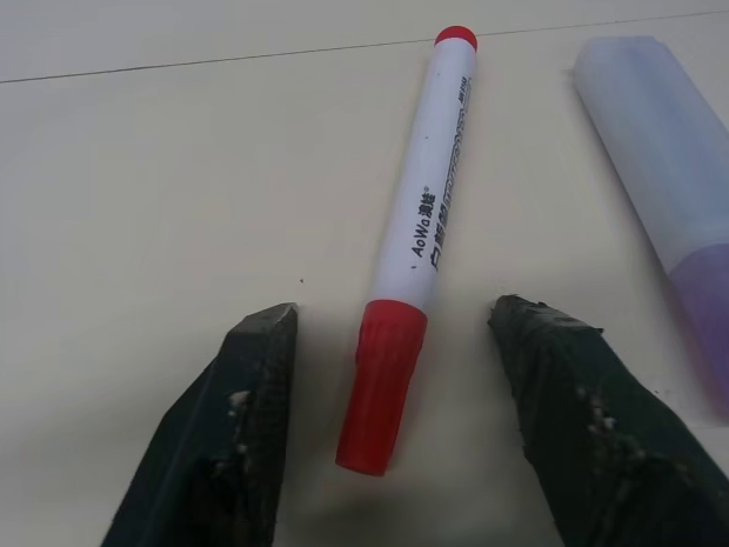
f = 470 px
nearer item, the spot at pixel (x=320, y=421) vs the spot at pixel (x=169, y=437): the spot at pixel (x=169, y=437)
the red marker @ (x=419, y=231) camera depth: 10.4 cm
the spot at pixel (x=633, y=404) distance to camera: 6.3 cm
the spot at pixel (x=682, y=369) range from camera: 9.8 cm
